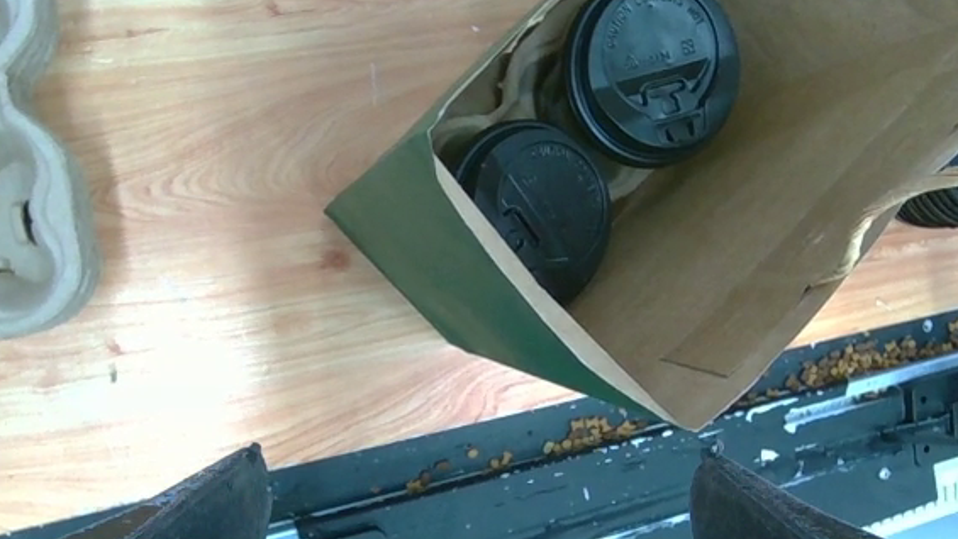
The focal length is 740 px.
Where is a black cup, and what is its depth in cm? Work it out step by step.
Position in the image: (640, 87)
Edges: (570, 28), (729, 110)
Size in the image = sqrt((729 - 570)**2 + (110 - 28)**2) = 179 px
Actual size ~ 8.7 cm
Depth = focal length * actual size / size in the image = 740 * 8.7 / 179 = 36.0 cm
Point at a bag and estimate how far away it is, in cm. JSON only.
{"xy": [889, 48], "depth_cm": 29.8}
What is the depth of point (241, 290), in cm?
41.9
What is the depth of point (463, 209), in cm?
18.5
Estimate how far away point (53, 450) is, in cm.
40.1
